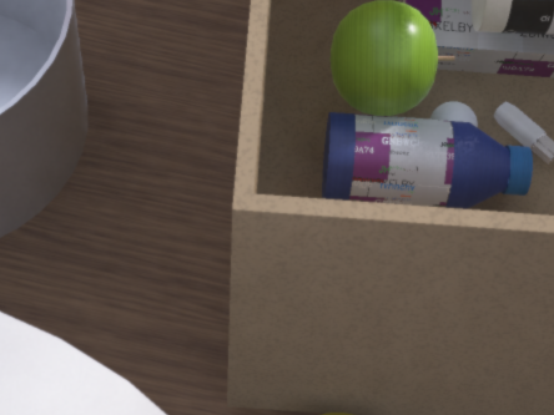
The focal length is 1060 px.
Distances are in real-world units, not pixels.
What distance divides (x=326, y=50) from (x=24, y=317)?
0.889ft

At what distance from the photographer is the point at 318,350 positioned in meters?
0.521

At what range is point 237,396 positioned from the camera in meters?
0.583

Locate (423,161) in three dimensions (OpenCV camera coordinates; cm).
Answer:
(8.5, -2.7, 62.0)

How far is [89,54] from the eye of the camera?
717mm

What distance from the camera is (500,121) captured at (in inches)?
27.27

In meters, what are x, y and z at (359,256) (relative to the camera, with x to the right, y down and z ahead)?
(0.034, 0.020, 0.434)

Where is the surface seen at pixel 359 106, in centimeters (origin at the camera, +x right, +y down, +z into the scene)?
(4.9, -6.0, 62.7)

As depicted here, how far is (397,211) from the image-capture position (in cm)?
41.0

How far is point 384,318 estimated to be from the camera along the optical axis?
0.485 meters

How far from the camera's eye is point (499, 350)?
0.509 meters

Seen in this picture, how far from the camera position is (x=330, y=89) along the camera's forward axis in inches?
27.90

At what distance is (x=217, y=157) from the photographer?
0.680 meters

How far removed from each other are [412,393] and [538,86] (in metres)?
0.260
